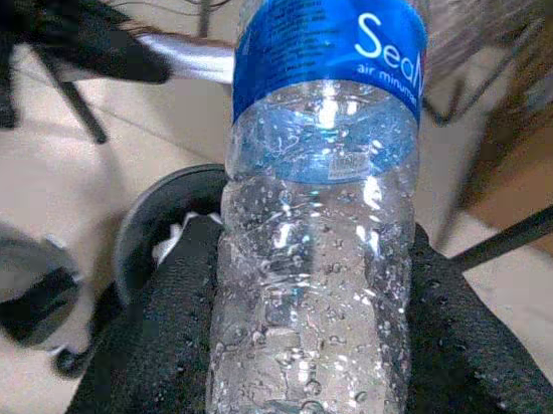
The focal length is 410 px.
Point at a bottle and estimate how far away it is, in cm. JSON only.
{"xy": [316, 218], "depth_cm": 7.4}
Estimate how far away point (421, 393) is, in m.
0.067
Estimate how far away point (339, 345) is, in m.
0.065
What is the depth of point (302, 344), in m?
0.065
